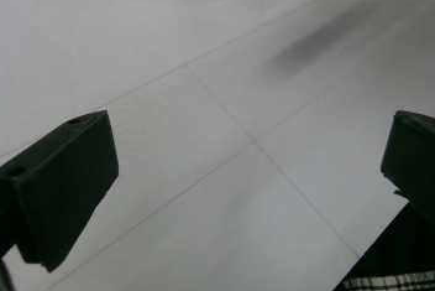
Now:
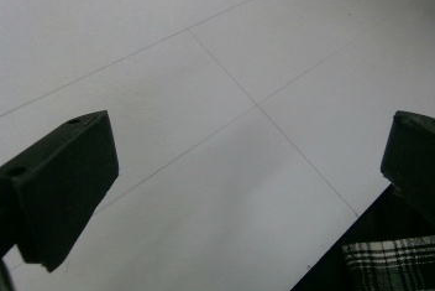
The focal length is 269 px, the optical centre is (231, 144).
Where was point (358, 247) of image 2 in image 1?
[360, 282]
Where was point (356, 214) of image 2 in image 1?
[357, 256]
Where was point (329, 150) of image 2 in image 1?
[327, 187]
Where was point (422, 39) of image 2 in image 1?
[417, 69]
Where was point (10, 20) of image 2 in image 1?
[11, 60]
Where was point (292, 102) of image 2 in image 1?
[289, 137]
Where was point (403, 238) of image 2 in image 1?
[405, 273]
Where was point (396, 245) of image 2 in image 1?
[398, 281]
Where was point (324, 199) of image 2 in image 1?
[323, 239]
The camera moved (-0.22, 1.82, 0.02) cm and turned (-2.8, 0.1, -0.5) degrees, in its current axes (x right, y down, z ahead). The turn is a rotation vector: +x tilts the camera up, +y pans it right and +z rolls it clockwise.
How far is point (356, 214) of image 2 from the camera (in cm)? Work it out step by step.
In image 1: (357, 256)
Lens distortion: small
Without the rotation = (357, 256) rotated by (2.8, -0.1, 0.5) degrees = (353, 242)
Disparity in y = 242 − 214 = 28 px
Pixels from centre = 242 − 144 = 98 px
Depth = (focal length × move down − pixels from centre × move ahead) / disparity = (269 × 1.82 − 98 × 0.02) / 28 = (489.58 − 1.96) / 28 = 487.62 / 28 = 17.4 cm
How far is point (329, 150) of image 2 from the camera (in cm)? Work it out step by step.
In image 1: (327, 187)
Lens distortion: small
Without the rotation = (327, 187) rotated by (2.8, -0.1, 0.5) degrees = (326, 174)
Disparity in y = 174 − 150 = 24 px
Pixels from centre = 174 − 144 = 30 px
Depth = (focal length × move down − pixels from centre × move ahead) / disparity = (269 × 1.82 − 30 × 0.02) / 24 = (489.58 − 0.6) / 24 = 488.98 / 24 = 20.4 cm
